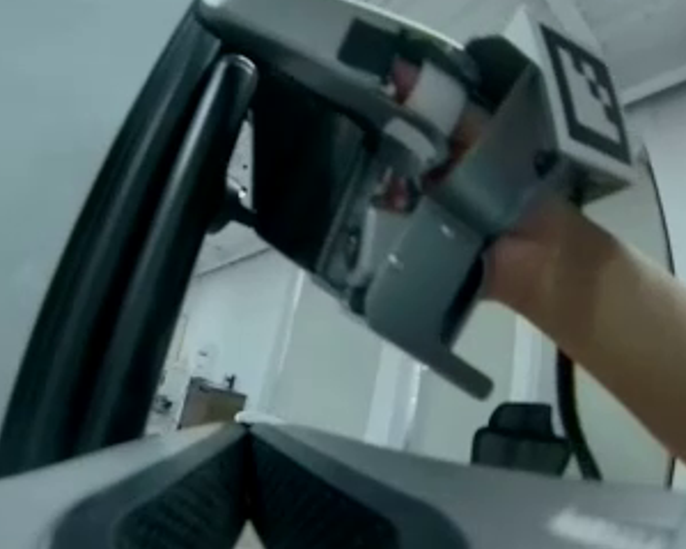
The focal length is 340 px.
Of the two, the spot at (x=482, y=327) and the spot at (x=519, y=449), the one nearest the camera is the spot at (x=519, y=449).
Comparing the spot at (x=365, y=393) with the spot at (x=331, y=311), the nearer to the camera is the spot at (x=365, y=393).
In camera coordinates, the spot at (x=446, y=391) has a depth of 2.22m.
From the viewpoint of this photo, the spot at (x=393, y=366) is 2.38m away.
